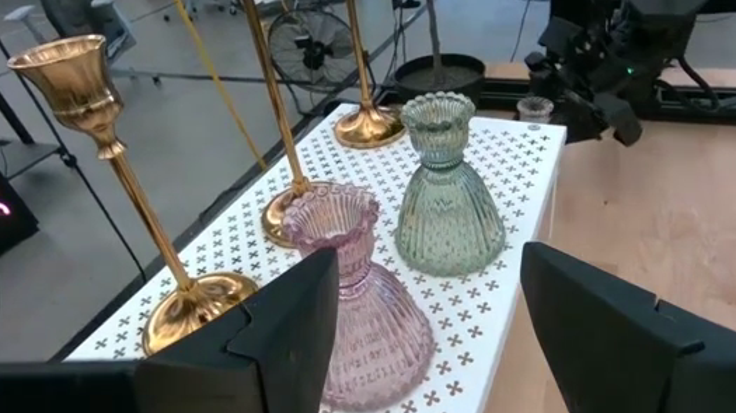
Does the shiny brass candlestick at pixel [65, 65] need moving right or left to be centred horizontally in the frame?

Right.

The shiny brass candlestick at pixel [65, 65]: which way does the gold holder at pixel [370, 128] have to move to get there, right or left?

Left.

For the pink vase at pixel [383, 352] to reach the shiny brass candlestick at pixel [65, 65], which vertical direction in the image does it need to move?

Up.

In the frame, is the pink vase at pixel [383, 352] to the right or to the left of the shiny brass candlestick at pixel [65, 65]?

Right.

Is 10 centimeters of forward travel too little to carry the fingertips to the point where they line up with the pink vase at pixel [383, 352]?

No.

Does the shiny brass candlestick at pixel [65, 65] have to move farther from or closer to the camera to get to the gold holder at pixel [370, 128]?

Farther.

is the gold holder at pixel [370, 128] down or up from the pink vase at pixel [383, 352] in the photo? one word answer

Up.

